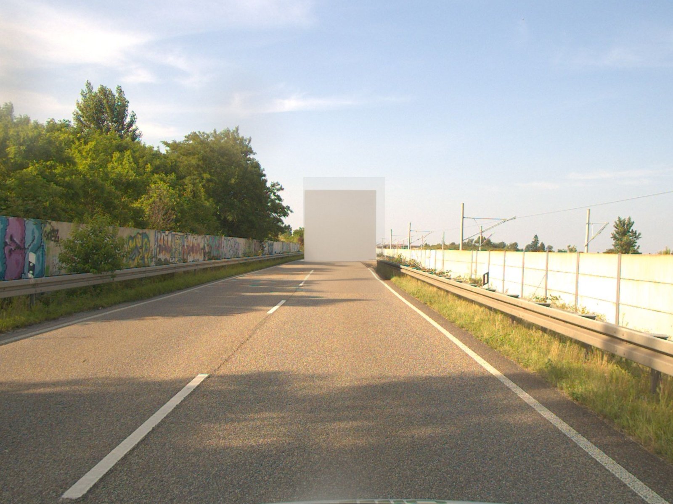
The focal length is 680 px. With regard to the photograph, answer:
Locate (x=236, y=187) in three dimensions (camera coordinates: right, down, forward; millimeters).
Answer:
(-8975, -5538, 61039)

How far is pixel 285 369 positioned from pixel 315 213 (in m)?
23.3

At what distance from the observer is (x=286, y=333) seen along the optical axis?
40.1 feet

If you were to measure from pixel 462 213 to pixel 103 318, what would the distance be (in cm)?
5640

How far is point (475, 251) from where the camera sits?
5928cm

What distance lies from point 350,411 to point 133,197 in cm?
2252

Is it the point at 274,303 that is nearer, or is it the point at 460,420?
the point at 460,420

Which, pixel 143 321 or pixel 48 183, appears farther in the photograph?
pixel 48 183

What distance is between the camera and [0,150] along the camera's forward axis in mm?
20192

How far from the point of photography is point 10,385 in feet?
24.6

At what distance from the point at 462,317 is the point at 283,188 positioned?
197 ft

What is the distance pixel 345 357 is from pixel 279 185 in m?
64.4

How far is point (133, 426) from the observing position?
5.89 meters

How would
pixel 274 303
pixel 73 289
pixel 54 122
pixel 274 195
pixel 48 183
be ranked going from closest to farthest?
pixel 73 289
pixel 274 303
pixel 48 183
pixel 54 122
pixel 274 195

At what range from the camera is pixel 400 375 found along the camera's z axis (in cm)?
831

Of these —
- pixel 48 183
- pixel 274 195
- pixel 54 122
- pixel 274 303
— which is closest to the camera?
pixel 274 303

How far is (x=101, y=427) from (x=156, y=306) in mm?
11970

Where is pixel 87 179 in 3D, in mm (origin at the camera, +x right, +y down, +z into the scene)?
(-9136, -2540, 25232)

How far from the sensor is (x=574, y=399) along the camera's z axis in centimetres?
695

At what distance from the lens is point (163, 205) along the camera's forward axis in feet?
119

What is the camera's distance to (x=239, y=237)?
61.9 meters

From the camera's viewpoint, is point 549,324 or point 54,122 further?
point 54,122

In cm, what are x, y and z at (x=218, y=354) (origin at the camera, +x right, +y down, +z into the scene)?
(-171, 142, 993)
